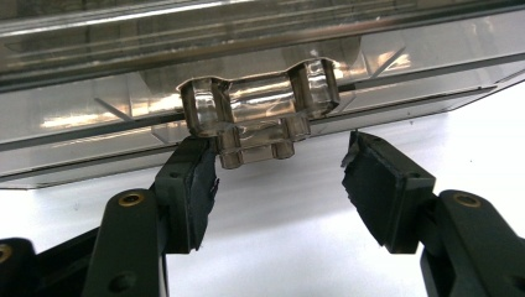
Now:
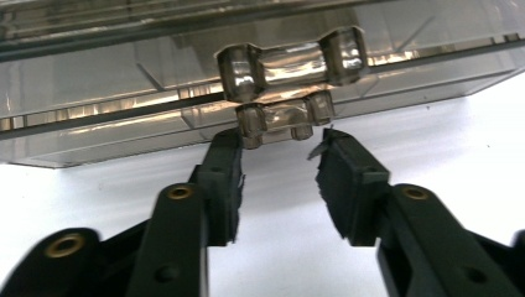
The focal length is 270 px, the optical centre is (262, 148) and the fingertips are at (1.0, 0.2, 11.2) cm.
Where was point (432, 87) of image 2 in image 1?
[413, 103]
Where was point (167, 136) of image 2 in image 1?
[144, 154]
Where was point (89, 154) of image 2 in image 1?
[63, 174]
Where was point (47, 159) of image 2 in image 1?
[18, 181]
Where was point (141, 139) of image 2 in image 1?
[115, 157]
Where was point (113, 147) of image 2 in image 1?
[87, 167]
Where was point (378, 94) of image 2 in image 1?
[357, 110]
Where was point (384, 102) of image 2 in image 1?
[365, 118]
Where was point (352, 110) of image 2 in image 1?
[334, 127]
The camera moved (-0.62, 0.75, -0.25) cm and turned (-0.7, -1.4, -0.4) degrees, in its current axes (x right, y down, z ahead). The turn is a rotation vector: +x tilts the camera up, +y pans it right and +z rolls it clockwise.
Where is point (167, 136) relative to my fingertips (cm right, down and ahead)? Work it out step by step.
In image 1: (144, 154)
Lens distortion: small
Without the rotation = (144, 154) rotated by (0.7, 1.4, 0.4) degrees = (152, 150)
Shift in x = 152 - 167 = -15 px
Pixels from centre = 152 - 262 = -110 px
Depth = (focal length · move right - pixels from centre · move ahead) / shift = (270 · (-0.62) - (-110) · (-0.25)) / (-15) = (-167.4 - 27.5) / (-15) = -194.9 / (-15) = 13.0 cm
Right of the camera = (x - centre x) · depth / focal length = (167 - 262) · 13.0 / 270 = -4.6 cm
Down from the camera = (y - centre y) · depth / focal length = (136 - 148) · 13.0 / 270 = -0.6 cm
From the fingertips = (right, down, depth) - fingertips = (-4.6, -0.6, 13.0) - (1.0, 0.2, 11.2) = (-5.6, -0.8, 1.8) cm
Between the fingers? no
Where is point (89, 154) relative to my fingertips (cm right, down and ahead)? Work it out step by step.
In image 1: (63, 174)
Lens distortion: small
Without the rotation = (63, 174) rotated by (0.7, 1.4, 0.4) degrees = (73, 169)
Shift in x = 73 - 89 = -16 px
Pixels from centre = 73 - 262 = -189 px
Depth = (focal length · move right - pixels from centre · move ahead) / shift = (270 · (-0.62) - (-189) · (-0.25)) / (-16) = (-167.4 - 47.25) / (-16) = -214.65 / (-16) = 13.4 cm
Right of the camera = (x - centre x) · depth / focal length = (89 - 262) · 13.4 / 270 = -8.6 cm
Down from the camera = (y - centre y) · depth / focal length = (154 - 148) · 13.4 / 270 = 0.3 cm
From the fingertips = (right, down, depth) - fingertips = (-8.6, 0.3, 13.4) - (1.0, 0.2, 11.2) = (-9.6, 0.1, 2.2) cm
Between the fingers? no
